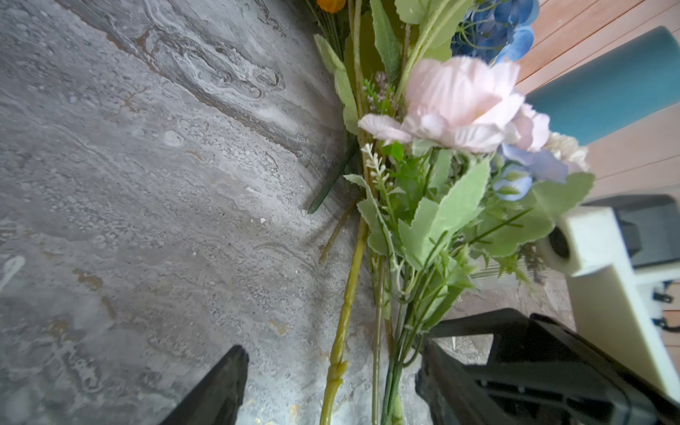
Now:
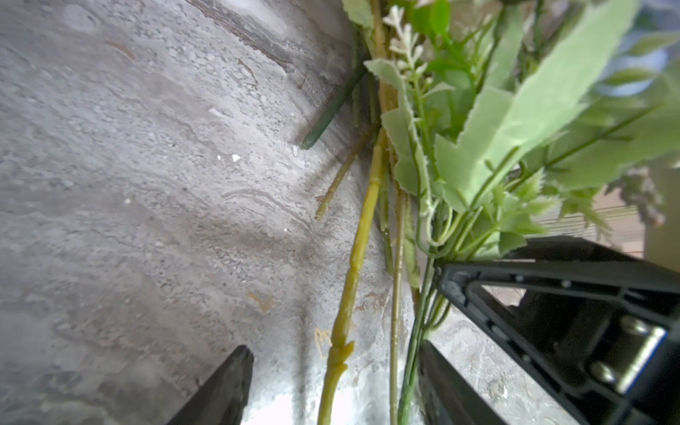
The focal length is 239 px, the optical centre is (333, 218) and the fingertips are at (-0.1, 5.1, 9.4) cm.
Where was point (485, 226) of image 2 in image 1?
[437, 281]
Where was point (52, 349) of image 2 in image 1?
[146, 355]
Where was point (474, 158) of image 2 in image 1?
[421, 236]
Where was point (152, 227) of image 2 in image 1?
[208, 271]
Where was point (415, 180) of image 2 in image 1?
[385, 246]
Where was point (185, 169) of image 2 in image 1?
[230, 230]
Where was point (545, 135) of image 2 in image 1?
[462, 224]
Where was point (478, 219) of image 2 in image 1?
[433, 275]
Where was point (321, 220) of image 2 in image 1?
[323, 264]
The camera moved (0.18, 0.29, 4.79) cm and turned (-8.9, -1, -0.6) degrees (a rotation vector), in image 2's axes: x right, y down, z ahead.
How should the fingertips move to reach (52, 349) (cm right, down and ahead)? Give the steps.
In image 1: (146, 355)
Lens distortion: small
With the camera's turn undone = (146, 355) rotated by (8.9, 1, 0.6) degrees = (164, 306)
Shift in x = 164 - 52 = 112 px
Pixels from centre = 164 - 333 = -169 px
Depth = (focal length × move right - pixels from centre × move ahead) / shift = (239 × 0.18 - (-169) × 4.79) / 112 = (43.02 - (-809.51)) / 112 = 852.53 / 112 = 7.6 cm
Right of the camera ≈ -9.0 cm
Down from the camera ≈ 3.9 cm
Offset = (right, down, depth) - fingertips = (-9.0, 3.9, 7.6) - (-0.1, 5.1, 9.4) = (-8.9, -1.2, -1.8) cm
If I closed now, would that point be between the fingertips? no
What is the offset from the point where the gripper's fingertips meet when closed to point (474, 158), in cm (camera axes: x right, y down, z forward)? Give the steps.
In image 1: (421, 236)
Lens distortion: small
With the camera's turn undone = (421, 236) rotated by (8.9, 1, 0.6) degrees = (426, 200)
Shift in x = 426 - 474 = -48 px
Pixels from centre = 426 - 333 = 93 px
Depth = (focal length × move right - pixels from centre × move ahead) / shift = (239 × 0.18 - 93 × 4.79) / (-48) = (43.02 - 445.47) / (-48) = -402.45 / (-48) = 8.4 cm
Right of the camera = (x - centre x) × depth / focal length = (474 - 333) × 8.4 / 239 = 5.0 cm
Down from the camera = (y - centre y) × depth / focal length = (158 - 218) × 8.4 / 239 = -2.1 cm
Offset = (right, down, depth) - fingertips = (5.0, -2.1, 8.4) - (-0.1, 5.1, 9.4) = (5.1, -7.2, -1.0) cm
If I closed now, would that point be between the fingertips? no
